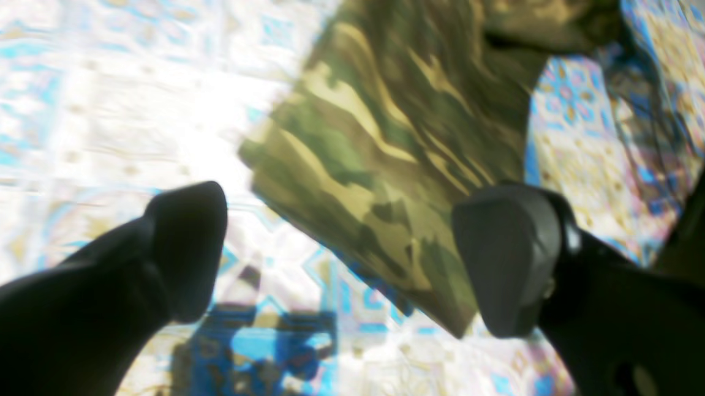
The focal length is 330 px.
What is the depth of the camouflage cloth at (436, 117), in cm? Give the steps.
True size ≈ 20.5 cm
Edges: (311, 54), (522, 161)
Size in pixels = √((522 - 311)² + (161 - 54)²) = 237 px
Distance = focal length · true size / size in pixels = 330 · 20.5 / 237 = 28.5 cm
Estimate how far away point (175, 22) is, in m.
0.25
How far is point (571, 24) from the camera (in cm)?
33.7
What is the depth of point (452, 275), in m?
0.24
